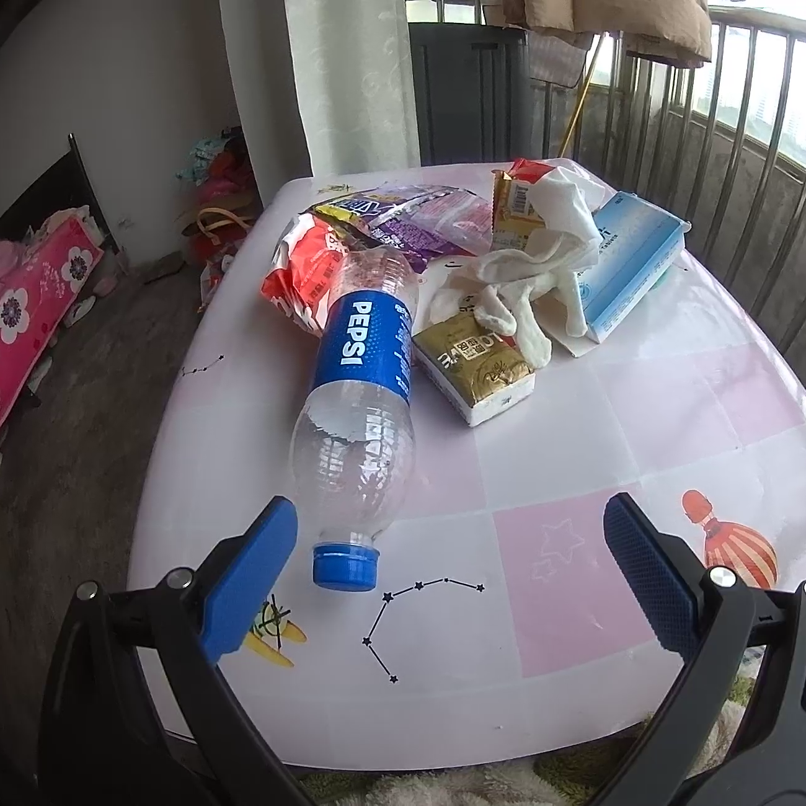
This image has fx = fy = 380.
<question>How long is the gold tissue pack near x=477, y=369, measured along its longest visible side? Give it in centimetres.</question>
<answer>7.5 cm.</answer>
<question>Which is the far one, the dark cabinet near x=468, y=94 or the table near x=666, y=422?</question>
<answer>The dark cabinet.</answer>
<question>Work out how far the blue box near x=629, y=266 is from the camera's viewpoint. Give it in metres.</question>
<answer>0.258 m.</answer>
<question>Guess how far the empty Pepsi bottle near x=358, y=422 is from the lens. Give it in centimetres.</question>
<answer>17.8 cm.</answer>
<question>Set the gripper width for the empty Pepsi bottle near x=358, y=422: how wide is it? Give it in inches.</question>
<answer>2.3 in.</answer>
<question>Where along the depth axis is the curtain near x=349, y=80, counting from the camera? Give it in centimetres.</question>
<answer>64.9 cm.</answer>
